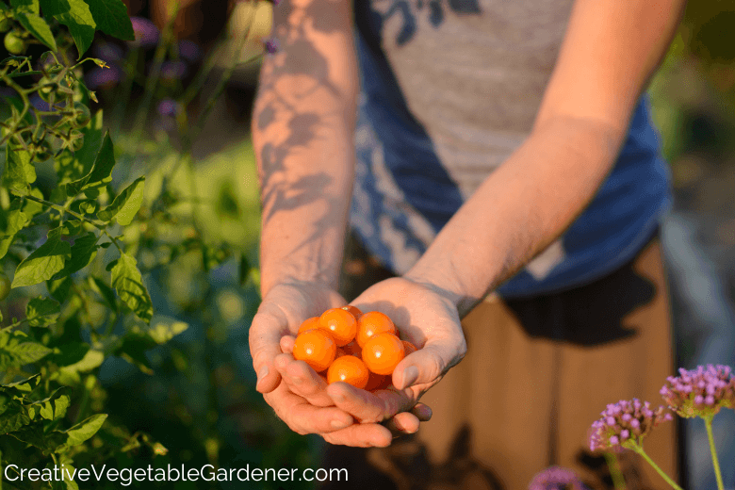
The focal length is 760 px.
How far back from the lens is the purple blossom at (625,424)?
0.351 metres

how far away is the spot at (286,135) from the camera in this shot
0.530 metres

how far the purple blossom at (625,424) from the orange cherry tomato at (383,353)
0.125 metres

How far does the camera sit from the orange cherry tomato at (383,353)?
0.404 metres

